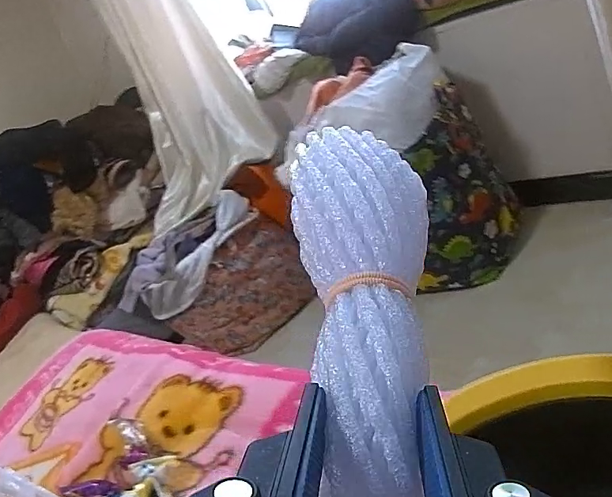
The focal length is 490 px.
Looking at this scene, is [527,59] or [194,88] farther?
[194,88]

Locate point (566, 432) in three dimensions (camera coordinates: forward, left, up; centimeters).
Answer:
(26.8, -16.8, -12.0)

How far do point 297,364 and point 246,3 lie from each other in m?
1.997

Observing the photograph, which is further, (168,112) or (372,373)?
(168,112)

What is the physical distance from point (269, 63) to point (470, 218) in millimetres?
1021

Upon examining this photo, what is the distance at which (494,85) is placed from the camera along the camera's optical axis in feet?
4.172

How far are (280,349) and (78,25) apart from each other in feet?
7.094

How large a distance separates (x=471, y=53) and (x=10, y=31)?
2.516 meters

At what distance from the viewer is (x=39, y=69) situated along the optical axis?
7.738 feet

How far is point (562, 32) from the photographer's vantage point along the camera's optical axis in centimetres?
104.4

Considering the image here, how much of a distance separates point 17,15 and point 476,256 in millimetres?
2800

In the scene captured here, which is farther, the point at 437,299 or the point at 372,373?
the point at 437,299

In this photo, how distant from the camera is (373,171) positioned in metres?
0.163

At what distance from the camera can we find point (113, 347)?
2.668 ft

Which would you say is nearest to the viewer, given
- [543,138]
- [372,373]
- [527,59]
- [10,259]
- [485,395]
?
[372,373]

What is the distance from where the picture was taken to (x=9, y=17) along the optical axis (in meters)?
2.219

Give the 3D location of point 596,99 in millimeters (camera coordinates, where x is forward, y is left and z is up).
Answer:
(1092, -764, 419)

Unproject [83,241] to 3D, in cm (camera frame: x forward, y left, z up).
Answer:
(177.0, 88.0, 3.7)

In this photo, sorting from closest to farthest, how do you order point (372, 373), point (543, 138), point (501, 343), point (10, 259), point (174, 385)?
1. point (372, 373)
2. point (174, 385)
3. point (501, 343)
4. point (543, 138)
5. point (10, 259)

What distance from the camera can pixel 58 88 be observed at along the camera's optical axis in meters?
2.443

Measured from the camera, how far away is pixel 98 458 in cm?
47.9

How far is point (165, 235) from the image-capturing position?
5.428ft

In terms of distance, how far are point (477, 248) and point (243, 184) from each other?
89.3cm
